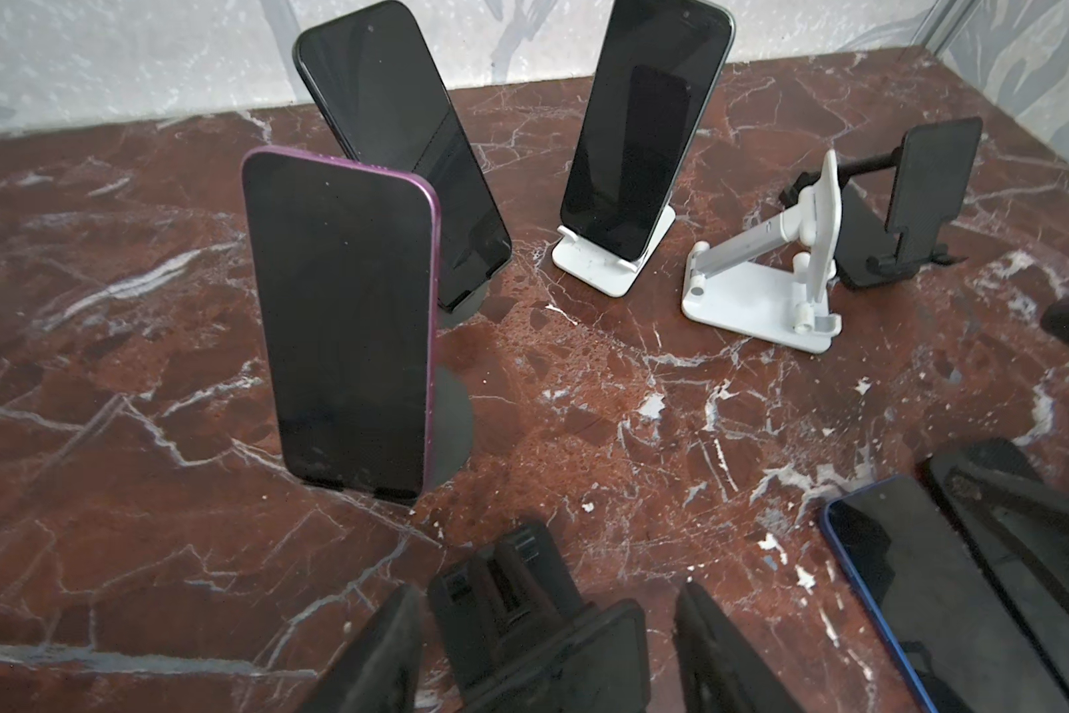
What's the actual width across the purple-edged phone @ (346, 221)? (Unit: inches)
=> 2.8 in
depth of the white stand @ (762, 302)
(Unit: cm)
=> 34.2 cm
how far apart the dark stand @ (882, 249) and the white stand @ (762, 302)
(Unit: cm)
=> 10.2 cm
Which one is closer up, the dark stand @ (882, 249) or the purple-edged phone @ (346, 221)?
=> The purple-edged phone
